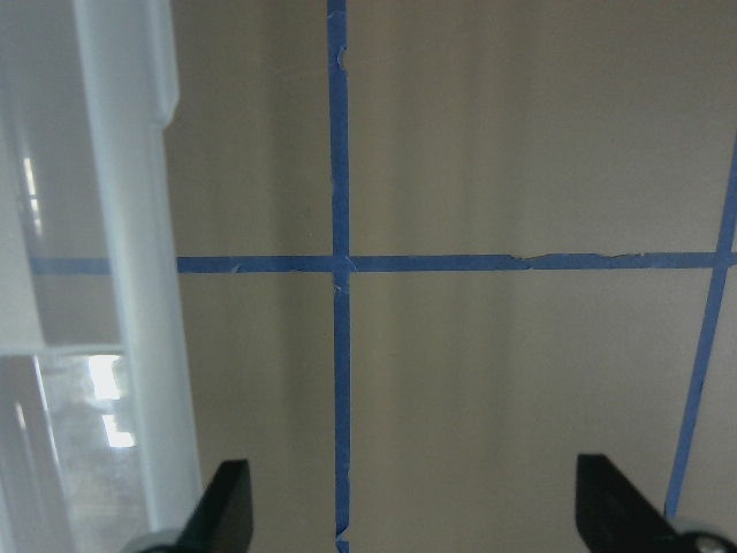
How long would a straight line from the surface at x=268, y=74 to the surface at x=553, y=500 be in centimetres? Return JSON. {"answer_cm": 34.1}
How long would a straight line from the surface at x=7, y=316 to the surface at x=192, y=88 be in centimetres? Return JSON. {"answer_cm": 17.6}
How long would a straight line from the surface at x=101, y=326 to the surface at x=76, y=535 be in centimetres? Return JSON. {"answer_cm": 16.0}
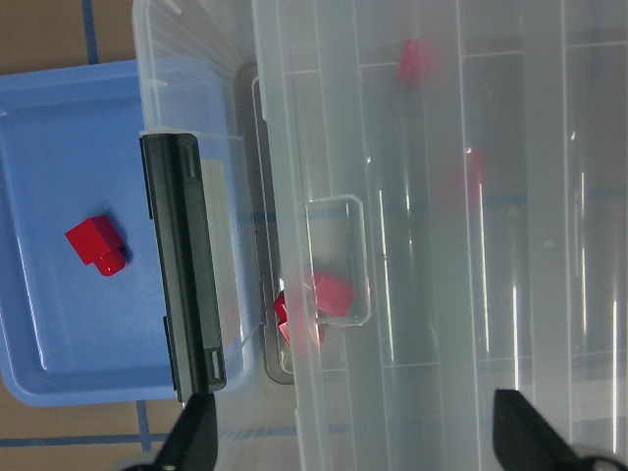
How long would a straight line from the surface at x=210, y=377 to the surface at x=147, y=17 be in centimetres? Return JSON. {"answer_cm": 23.4}
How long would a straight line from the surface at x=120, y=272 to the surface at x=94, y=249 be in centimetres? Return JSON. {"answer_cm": 4.2}
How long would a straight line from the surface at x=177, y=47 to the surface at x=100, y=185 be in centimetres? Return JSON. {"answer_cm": 21.1}
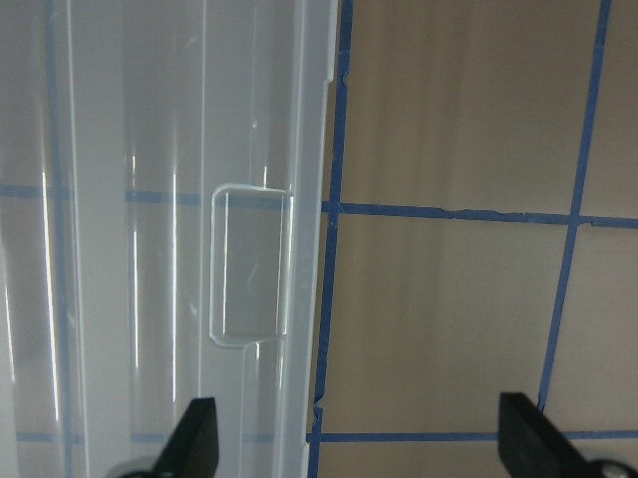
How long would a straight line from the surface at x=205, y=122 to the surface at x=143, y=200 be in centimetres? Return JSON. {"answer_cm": 8.9}
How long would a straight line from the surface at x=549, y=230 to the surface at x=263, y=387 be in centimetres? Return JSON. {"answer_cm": 32.3}
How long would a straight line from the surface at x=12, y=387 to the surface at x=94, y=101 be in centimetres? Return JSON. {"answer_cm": 27.9}
